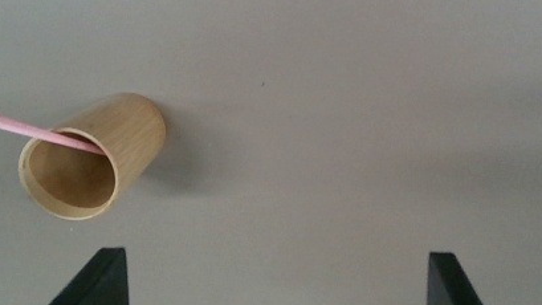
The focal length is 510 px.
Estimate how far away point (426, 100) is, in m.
0.523
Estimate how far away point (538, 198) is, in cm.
54.1
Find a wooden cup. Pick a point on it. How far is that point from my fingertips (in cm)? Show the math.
Where the fingertips would meet: at (282, 263), depth ≈ 16.4 cm
Wooden cup: at (76, 183), depth ≈ 45.6 cm
Ahead = object depth − fingertip depth = 45.6 − 16.4 = 29.2 cm
Right of the fingertips ≈ -20.3 cm
Down from the fingertips ≈ 3.6 cm
Straight-line distance = √(ahead² + right² + down²) = √(29.2² + (-20.3)² + 3.6²) = 35.7 cm
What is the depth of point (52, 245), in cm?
56.6
